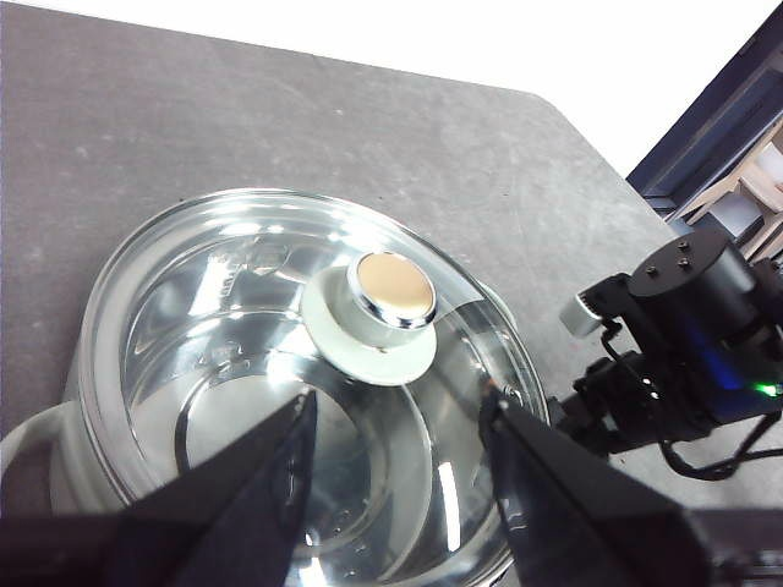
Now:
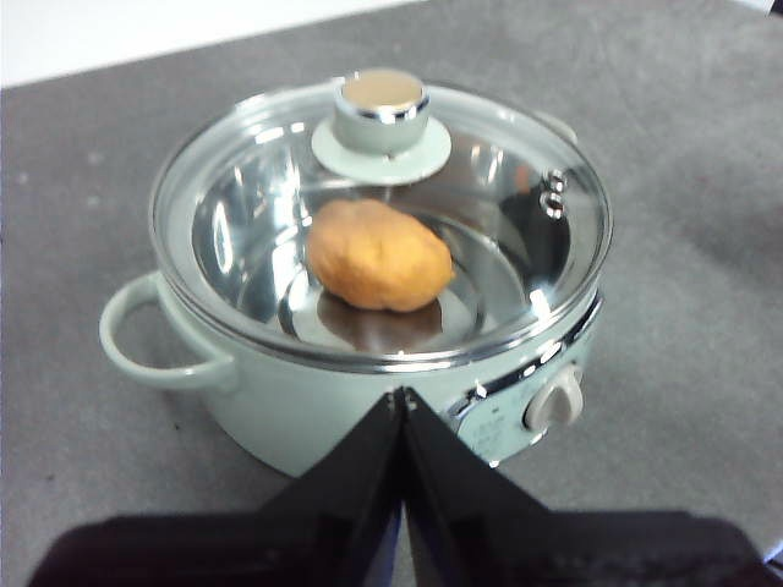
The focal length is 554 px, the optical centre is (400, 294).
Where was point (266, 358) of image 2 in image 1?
hidden
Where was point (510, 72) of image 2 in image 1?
[437, 180]
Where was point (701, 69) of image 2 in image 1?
[586, 234]
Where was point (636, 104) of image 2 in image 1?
[533, 252]
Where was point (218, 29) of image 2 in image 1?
[156, 16]
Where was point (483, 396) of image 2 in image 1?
out of view
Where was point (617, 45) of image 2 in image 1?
[527, 186]
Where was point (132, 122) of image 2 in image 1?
[26, 93]
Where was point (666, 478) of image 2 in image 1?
out of view
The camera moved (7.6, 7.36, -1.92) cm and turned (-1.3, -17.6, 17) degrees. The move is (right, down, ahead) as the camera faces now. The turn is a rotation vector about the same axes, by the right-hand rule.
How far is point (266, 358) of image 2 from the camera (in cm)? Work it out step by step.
Same point in image 1: hidden, so can't triangulate
Depth by eye ~ 23.6 cm
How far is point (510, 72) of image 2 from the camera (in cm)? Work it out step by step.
Same point in image 1: (437, 180)
Lens distortion: small
Without the rotation = (437, 180) rotated by (1.3, 17.6, -17) degrees = (575, 127)
Shift in x = 575 - 510 = 65 px
Pixels from centre = 575 - 400 = 175 px
Depth = (focal length * move right - pixels from centre * move ahead) / shift = (554 * 7.6 - 175 * (-1.92)) / 65 = (4210.4 - (-336)) / 65 = 4546.4 / 65 = 69.9 cm
